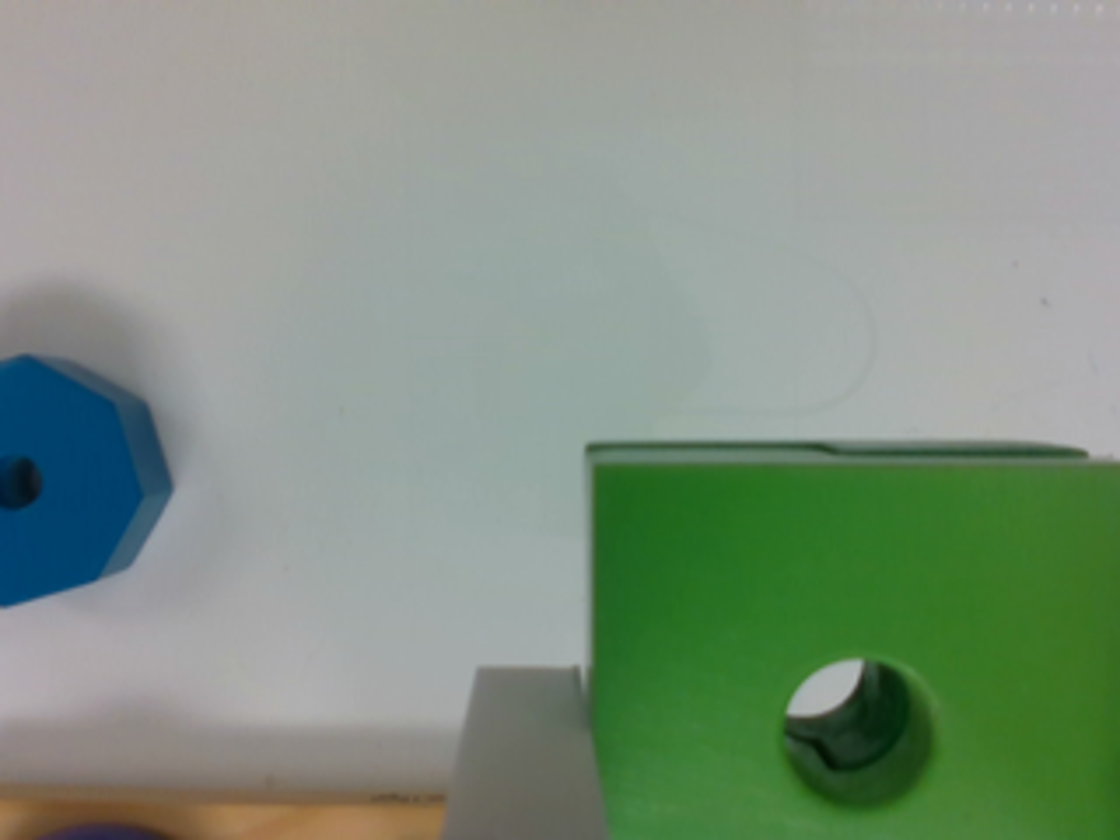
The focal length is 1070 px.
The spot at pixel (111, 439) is one inch above the table.
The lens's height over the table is fourteen inches.
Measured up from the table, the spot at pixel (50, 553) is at one inch.
